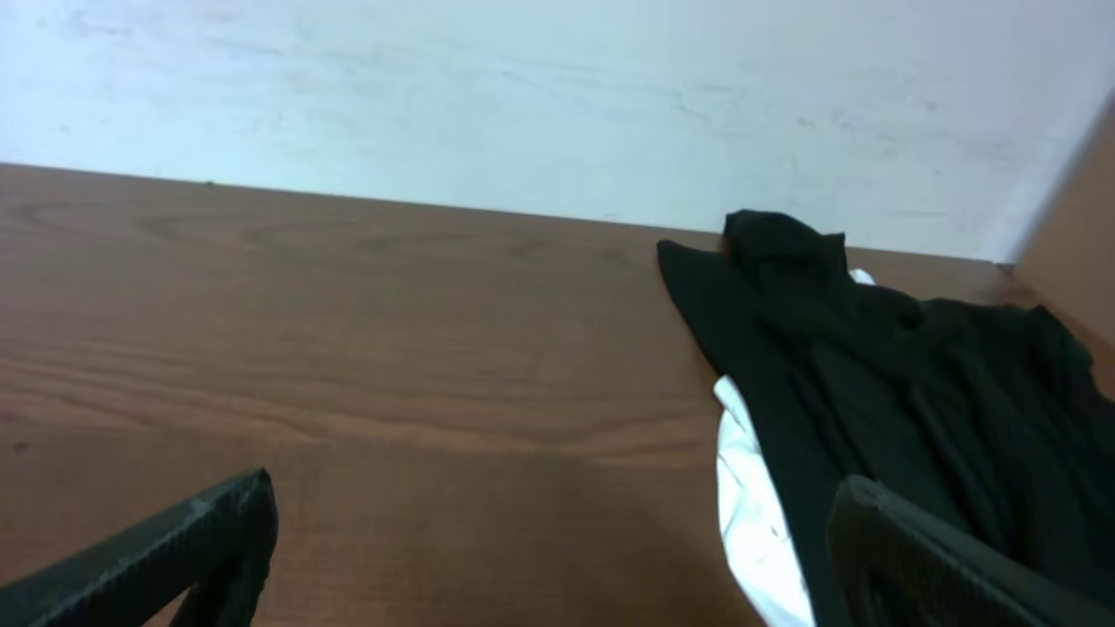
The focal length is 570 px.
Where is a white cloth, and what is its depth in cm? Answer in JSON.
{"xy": [753, 497], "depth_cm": 30.8}
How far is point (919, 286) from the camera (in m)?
0.58
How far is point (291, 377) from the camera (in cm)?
35.7
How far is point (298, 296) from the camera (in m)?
0.43
